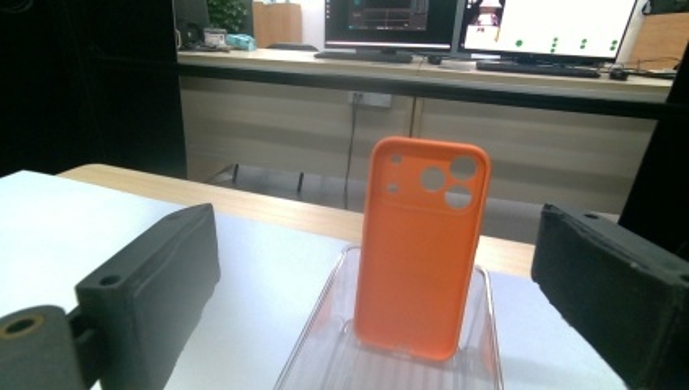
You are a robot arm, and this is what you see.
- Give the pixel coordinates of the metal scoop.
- I can't spot any metal scoop.
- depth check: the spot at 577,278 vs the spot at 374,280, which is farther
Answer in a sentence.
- I think the spot at 374,280.
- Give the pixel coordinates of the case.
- 423,244
